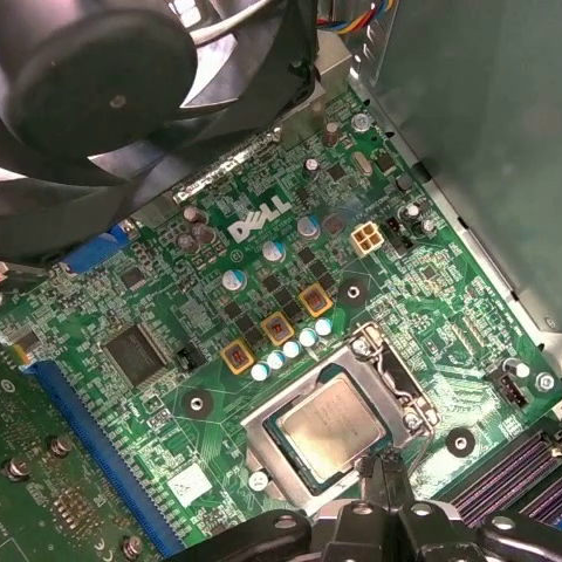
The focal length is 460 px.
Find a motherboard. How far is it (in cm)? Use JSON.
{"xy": [289, 324], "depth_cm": 17.9}
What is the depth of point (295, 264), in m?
0.19
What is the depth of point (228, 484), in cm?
17.9
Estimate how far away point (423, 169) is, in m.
0.20
